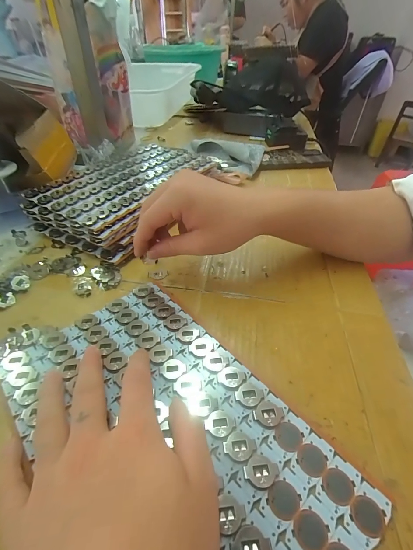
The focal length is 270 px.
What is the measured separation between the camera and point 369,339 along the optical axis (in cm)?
24.9

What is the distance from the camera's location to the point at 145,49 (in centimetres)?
97.6

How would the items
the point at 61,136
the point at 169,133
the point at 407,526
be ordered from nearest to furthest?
the point at 407,526
the point at 61,136
the point at 169,133

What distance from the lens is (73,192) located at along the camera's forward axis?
373 millimetres

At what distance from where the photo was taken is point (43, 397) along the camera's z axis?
188mm

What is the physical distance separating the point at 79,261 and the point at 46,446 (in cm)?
21.2

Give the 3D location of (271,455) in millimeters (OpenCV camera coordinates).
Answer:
(42, 117, 176)

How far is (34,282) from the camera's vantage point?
0.298m

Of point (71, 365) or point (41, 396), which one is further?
point (71, 365)

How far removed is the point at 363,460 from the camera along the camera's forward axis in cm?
17.8

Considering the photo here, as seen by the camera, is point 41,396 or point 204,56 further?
point 204,56

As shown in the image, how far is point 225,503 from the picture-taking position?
0.157 meters

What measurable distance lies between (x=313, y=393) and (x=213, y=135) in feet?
2.178

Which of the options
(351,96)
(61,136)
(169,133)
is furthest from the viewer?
(351,96)

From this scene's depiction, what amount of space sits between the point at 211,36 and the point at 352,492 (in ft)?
9.208

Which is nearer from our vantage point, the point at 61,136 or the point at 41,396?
the point at 41,396

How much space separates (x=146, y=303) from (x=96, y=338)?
55 millimetres

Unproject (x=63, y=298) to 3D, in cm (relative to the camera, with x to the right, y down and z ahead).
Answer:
(-14.7, 2.4, 28.1)

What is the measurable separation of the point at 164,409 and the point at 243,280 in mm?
161

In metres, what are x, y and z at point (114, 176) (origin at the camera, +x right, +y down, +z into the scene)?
(-0.136, -0.145, 0.403)

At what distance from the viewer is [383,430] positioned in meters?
0.193

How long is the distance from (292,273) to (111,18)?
0.466m
